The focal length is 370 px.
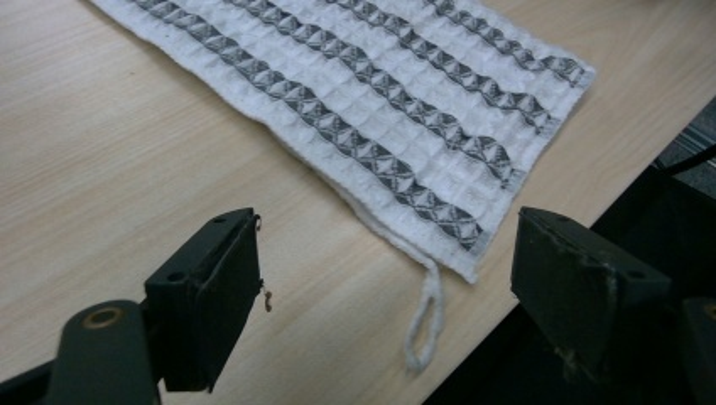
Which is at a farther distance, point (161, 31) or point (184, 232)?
point (161, 31)

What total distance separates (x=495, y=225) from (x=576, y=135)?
67 mm

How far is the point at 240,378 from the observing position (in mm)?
104

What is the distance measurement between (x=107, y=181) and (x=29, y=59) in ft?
0.259

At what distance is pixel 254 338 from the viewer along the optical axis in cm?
11.0

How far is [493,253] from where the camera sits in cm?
13.1

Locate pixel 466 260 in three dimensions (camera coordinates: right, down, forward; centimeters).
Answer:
(3.9, 2.1, 12.8)

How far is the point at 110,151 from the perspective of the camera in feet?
0.453

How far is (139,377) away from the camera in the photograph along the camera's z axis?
0.048 meters

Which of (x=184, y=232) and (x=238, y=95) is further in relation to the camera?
(x=238, y=95)

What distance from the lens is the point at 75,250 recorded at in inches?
4.64

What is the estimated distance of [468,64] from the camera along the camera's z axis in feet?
0.577

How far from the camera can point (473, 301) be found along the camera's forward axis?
122 mm

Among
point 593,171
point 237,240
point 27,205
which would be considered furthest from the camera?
point 593,171

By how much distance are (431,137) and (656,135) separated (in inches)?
4.27

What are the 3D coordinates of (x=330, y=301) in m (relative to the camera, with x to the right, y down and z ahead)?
(-0.008, 0.032, 0.117)

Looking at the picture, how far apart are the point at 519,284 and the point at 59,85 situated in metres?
0.189
